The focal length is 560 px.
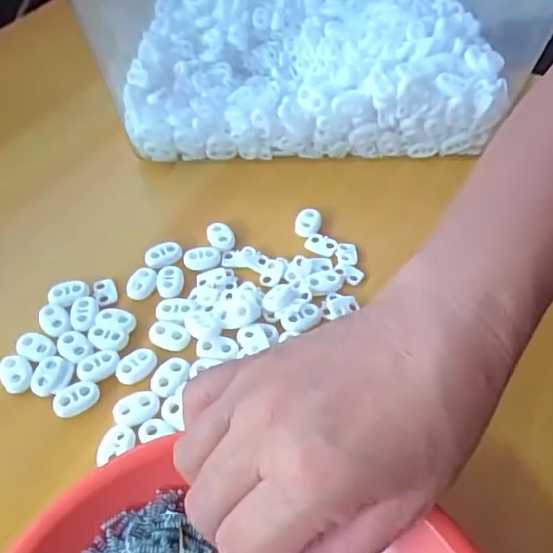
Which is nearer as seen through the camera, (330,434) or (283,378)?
(330,434)

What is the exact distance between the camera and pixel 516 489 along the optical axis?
0.782 ft

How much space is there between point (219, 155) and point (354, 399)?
0.850 ft

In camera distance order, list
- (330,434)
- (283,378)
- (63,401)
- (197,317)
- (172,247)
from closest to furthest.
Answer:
(330,434)
(283,378)
(63,401)
(197,317)
(172,247)

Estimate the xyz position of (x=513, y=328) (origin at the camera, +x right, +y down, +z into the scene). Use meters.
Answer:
(0.081, 0.018, 0.192)

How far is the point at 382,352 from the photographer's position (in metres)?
0.188

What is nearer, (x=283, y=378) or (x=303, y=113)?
(x=283, y=378)

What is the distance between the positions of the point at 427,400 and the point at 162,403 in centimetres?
14.2

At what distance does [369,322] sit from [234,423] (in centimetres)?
6.0

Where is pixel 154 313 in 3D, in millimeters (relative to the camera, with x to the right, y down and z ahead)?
(-68, 21, 309)

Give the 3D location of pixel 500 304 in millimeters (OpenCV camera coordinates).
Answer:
(76, 10, 191)

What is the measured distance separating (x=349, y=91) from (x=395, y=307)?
0.215 m

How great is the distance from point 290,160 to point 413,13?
0.535 feet

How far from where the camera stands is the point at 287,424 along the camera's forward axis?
0.177 metres

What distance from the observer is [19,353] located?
0.955 ft

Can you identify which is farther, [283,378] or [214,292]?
[214,292]

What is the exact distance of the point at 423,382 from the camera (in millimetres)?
179

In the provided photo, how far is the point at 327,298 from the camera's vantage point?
312mm

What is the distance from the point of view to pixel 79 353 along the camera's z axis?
289 mm

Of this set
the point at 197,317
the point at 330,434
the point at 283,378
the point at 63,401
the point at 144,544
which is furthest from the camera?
the point at 197,317

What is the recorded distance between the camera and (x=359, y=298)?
0.316 meters

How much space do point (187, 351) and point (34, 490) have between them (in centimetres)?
9.7

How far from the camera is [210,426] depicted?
7.80 inches
